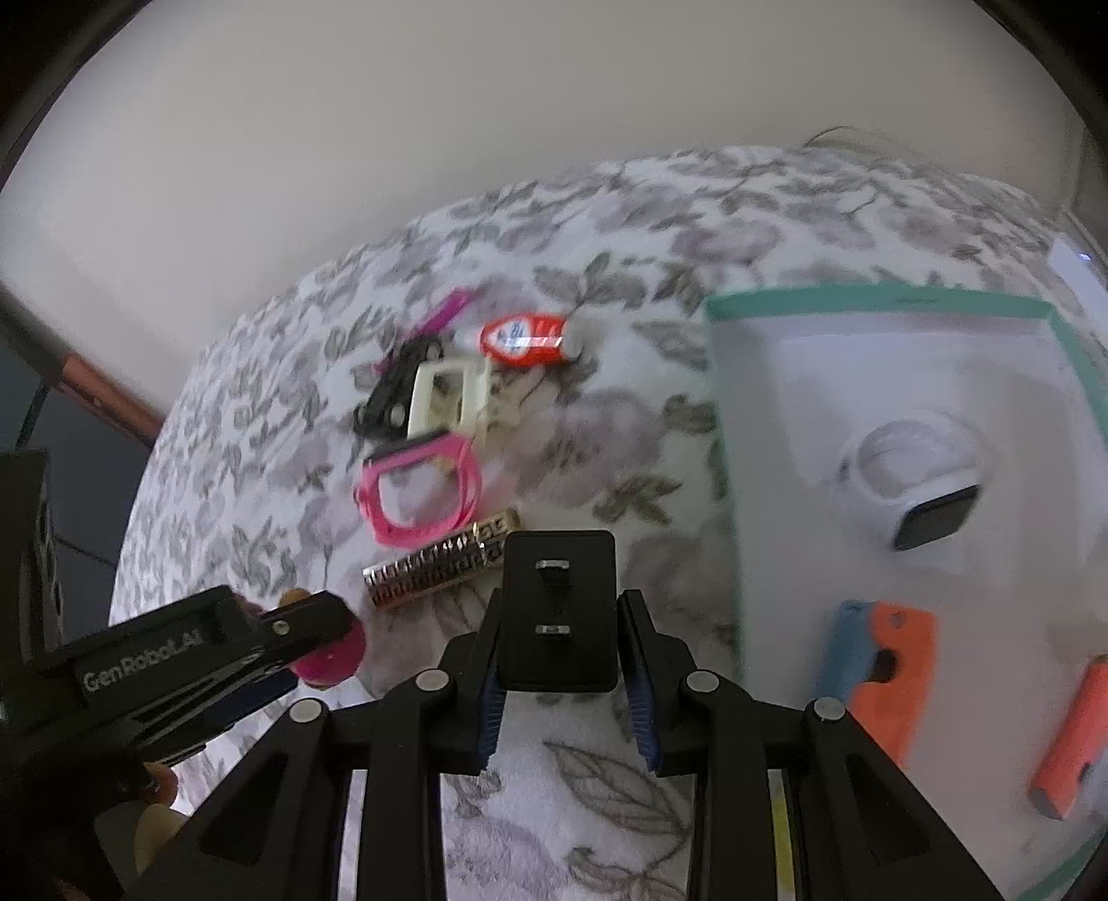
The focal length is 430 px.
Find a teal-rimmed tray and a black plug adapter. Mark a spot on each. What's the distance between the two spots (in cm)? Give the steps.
Teal-rimmed tray: pixel (880, 302), depth ≈ 14.3 cm
Black plug adapter: pixel (558, 610), depth ≈ 9.0 cm
Offset in the image plane ≈ 18.7 cm
Depth offset = 14.3 − 9.0 = 5.3 cm
Distance = √(offset in the image plane² + depth offset²) = √(18.7² + 5.3²) = 19.4 cm
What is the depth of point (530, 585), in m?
0.093
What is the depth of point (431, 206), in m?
0.377
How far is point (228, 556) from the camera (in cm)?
26.0
